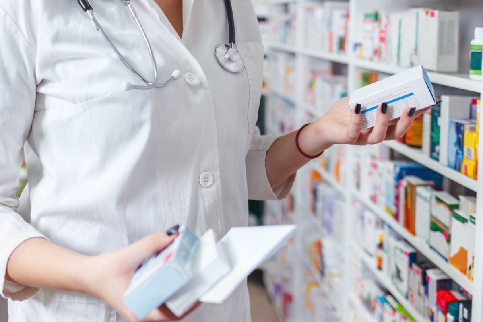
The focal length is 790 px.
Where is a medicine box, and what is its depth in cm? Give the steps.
Pixel: (201, 273)
Edge pixels: (176, 315), (220, 242)
Size in pixels = √((220 − 176)² + (315 − 242)²) = 85 px
True size ≈ 10.4 cm
Depth = focal length × true size ÷ size in pixels = 790 × 10.4 ÷ 85 = 96.7 cm
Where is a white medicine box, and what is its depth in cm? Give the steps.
Pixel: (438, 40)
Edge pixels: (438, 10), (439, 71)
Size in pixels = √((439 − 438)² + (71 − 10)²) = 61 px
True size ≈ 11.6 cm
Depth = focal length × true size ÷ size in pixels = 790 × 11.6 ÷ 61 = 150.2 cm
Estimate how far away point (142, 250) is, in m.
0.985
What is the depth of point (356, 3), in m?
1.946
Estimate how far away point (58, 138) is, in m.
1.123
